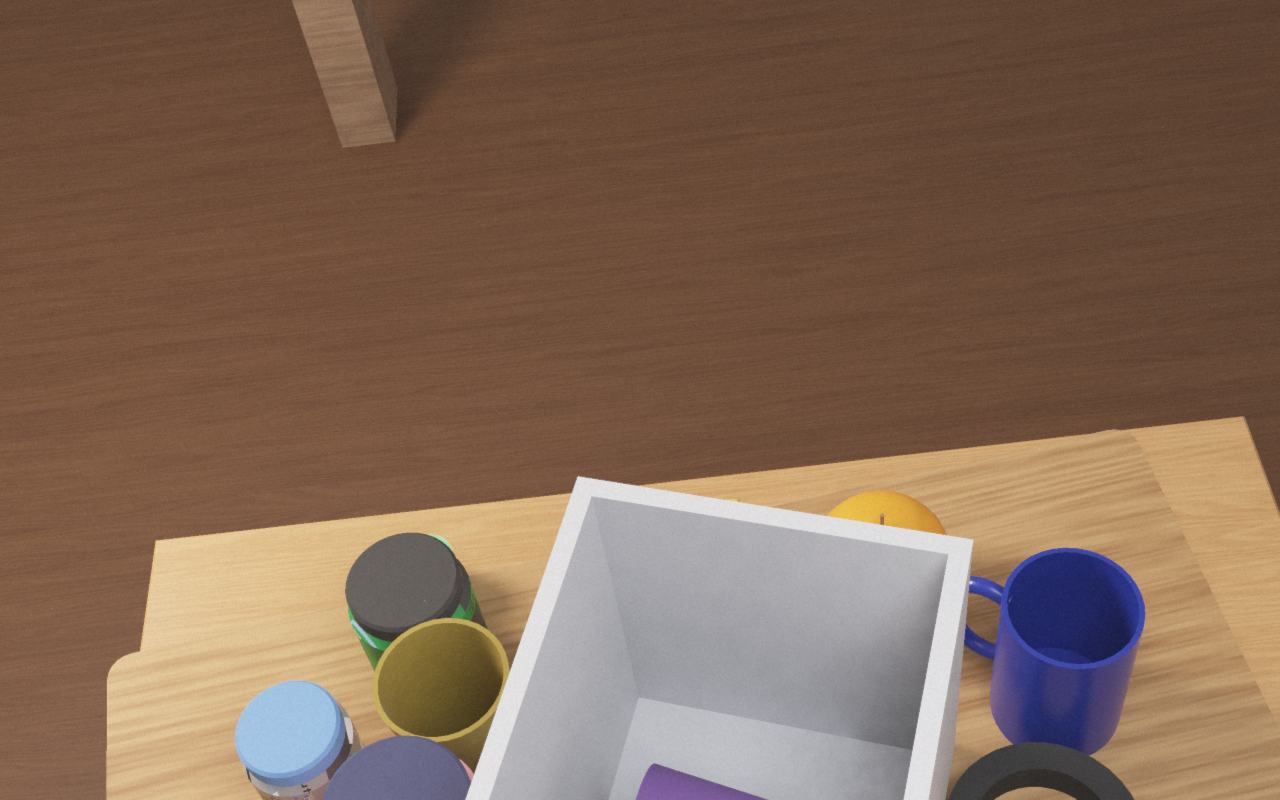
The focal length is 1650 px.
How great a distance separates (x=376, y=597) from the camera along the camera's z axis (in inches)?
37.48

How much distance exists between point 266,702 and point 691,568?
0.26 metres

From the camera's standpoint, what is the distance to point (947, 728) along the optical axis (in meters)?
0.82

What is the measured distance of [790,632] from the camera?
890 millimetres

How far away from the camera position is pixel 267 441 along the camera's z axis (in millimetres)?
2216

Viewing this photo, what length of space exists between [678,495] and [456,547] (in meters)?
0.30

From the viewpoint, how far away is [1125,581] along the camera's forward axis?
2.940 feet

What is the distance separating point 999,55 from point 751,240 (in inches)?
20.68

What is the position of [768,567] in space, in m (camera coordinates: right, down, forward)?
(0.066, 0.086, 0.842)

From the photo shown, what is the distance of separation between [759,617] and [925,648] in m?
0.09

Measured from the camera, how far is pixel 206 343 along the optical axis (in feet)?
7.67

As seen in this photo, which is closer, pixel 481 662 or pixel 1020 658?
pixel 1020 658

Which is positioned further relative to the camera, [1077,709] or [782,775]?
[782,775]

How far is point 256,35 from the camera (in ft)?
9.03

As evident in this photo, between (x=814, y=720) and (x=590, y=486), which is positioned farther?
(x=814, y=720)

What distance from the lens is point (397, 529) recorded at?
43.42 inches

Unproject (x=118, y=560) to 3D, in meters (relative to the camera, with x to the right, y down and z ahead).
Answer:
(-0.672, 0.207, 2.122)
